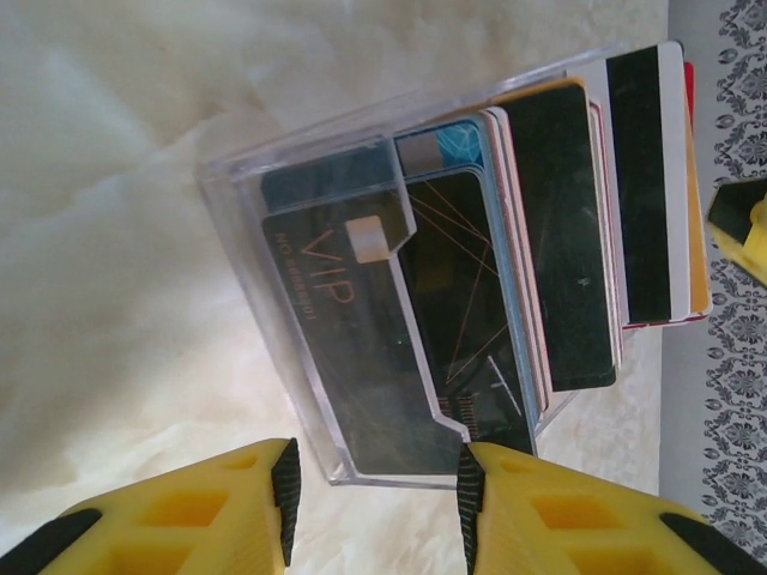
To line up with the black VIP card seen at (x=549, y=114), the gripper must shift right.
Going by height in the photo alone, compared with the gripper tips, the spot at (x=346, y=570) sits lower.
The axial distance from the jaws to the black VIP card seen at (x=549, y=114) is 5 centimeters.
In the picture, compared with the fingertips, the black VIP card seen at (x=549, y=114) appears higher.
